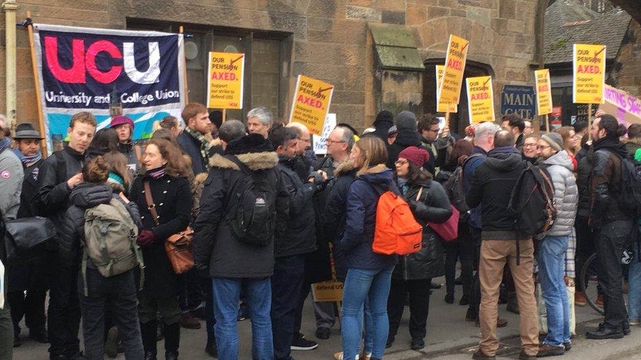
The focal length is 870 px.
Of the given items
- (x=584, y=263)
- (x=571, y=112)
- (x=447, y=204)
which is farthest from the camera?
(x=571, y=112)

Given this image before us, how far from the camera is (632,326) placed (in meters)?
8.59

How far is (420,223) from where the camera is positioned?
23.9ft

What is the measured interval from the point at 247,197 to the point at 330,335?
96.4 inches

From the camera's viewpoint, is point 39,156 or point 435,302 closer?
point 39,156

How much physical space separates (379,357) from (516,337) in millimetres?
1996

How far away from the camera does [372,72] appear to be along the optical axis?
13.3 m

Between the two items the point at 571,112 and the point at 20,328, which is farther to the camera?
the point at 571,112

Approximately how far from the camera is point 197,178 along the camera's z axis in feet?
23.0

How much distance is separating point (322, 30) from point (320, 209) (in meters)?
5.98

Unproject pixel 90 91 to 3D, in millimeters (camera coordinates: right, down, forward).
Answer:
(-2817, -1085, 10602)

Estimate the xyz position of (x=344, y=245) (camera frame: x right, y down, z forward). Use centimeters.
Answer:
(18, 48, 639)

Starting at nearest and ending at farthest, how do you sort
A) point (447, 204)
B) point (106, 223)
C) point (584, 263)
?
point (106, 223)
point (447, 204)
point (584, 263)

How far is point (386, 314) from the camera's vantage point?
6.66 metres

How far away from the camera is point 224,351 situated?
602 centimetres

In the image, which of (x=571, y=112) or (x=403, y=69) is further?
(x=571, y=112)

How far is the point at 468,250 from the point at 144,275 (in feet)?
13.3

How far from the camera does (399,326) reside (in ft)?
27.4

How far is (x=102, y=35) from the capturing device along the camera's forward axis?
10703 millimetres

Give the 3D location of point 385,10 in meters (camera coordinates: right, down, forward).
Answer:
(1.01, -2.65, 13.51)

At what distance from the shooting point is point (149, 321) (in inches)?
255

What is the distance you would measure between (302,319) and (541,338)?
2.28 metres

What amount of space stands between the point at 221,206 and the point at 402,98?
7714mm
